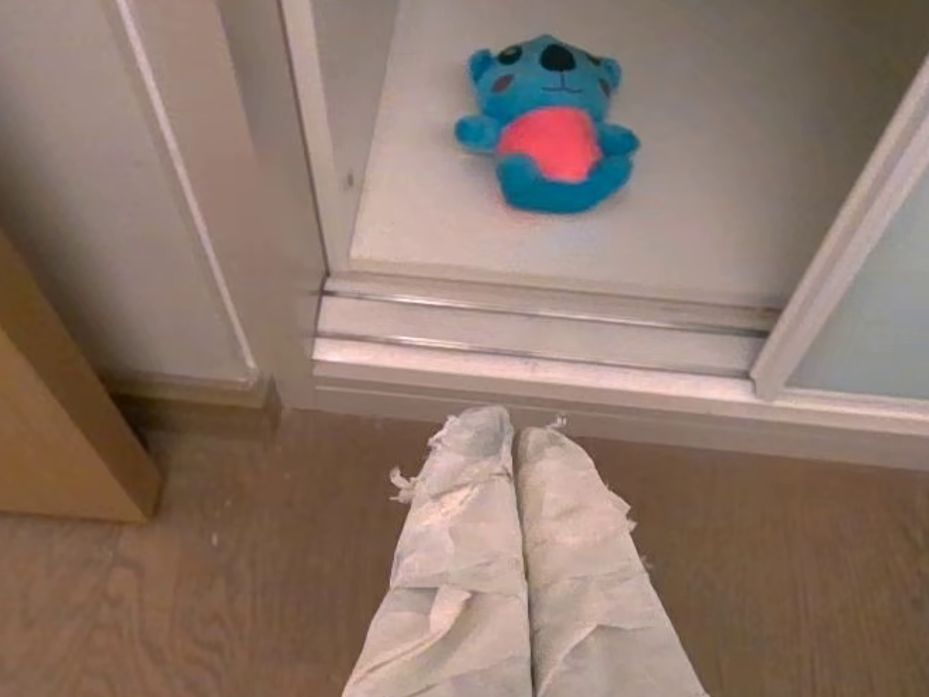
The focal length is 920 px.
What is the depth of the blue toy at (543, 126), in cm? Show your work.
True size ≈ 15.0 cm
Opposite edges: (524, 43), (563, 213)
Apparent size = √((563 - 524)² + (213 - 43)²) = 174 px
Distance from the camera = focal length × true size / apparent size = 920 × 15.0 / 174 = 79.3 cm
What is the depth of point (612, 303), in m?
0.774
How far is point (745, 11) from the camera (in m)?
0.887
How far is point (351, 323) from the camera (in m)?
0.775
